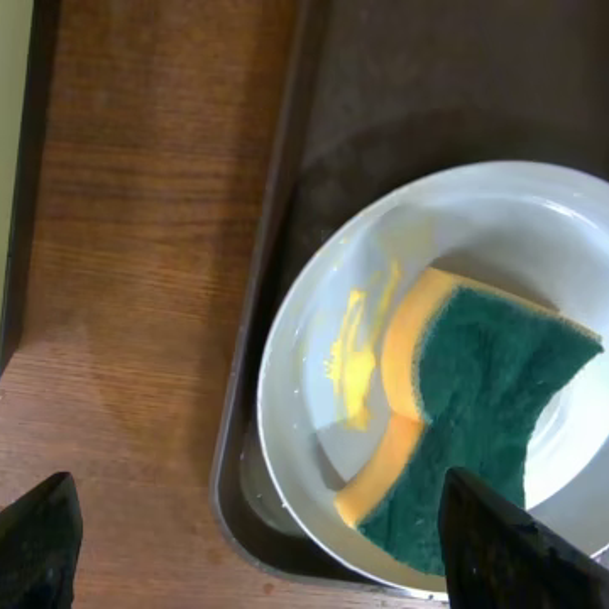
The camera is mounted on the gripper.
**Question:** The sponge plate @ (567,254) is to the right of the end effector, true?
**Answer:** Yes

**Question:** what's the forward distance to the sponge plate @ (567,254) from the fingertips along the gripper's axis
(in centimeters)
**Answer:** 14.7

